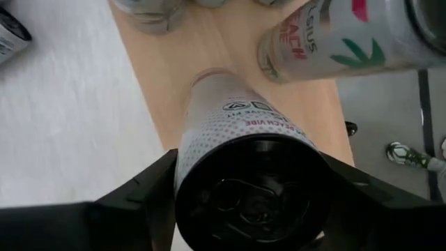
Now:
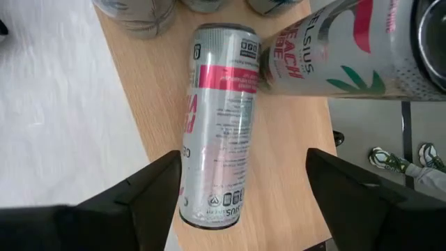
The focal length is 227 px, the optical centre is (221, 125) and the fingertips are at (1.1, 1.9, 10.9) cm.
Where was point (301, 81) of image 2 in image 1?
[306, 61]
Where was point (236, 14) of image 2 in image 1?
[243, 8]
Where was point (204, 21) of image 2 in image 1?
[212, 17]
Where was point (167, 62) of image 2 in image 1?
[179, 57]
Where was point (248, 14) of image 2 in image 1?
[254, 7]
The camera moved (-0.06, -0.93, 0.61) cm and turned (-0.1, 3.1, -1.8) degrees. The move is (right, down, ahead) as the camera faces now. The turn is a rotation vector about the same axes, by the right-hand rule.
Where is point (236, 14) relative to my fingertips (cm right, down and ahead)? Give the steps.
Match in image 1: (243, 8)
Lens distortion: small
With the camera's turn undone = (243, 8) rotated by (0.1, -3.1, 1.8) degrees = (234, 9)
Shift in y = 9 - 14 = -5 px, too small to triangulate
Depth by eye: about 20.9 cm
Right of the camera = (x - centre x) * depth / focal length = (236 - 221) * 20.9 / 227 = 1.4 cm
Down from the camera = (y - centre y) * depth / focal length = (14 - 125) * 20.9 / 227 = -10.2 cm
From the fingertips = (right, down, depth) - fingertips = (1.4, -10.2, 20.9) - (1.1, 1.9, 10.9) = (0.3, -12.1, 10.0) cm
Would closing now pinch that exact spot? no
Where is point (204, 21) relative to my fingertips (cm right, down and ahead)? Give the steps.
Match in image 1: (212, 17)
Lens distortion: small
With the camera's turn undone = (212, 17) rotated by (0.1, -3.1, 1.8) degrees = (203, 16)
Shift in y = 16 - 21 = -5 px, too small to triangulate
Depth by eye: about 20.4 cm
Right of the camera = (x - centre x) * depth / focal length = (204 - 221) * 20.4 / 227 = -1.5 cm
Down from the camera = (y - centre y) * depth / focal length = (21 - 125) * 20.4 / 227 = -9.3 cm
From the fingertips = (right, down, depth) - fingertips = (-1.5, -9.3, 20.4) - (1.1, 1.9, 10.9) = (-2.6, -11.2, 9.5) cm
Would closing now pinch that exact spot? no
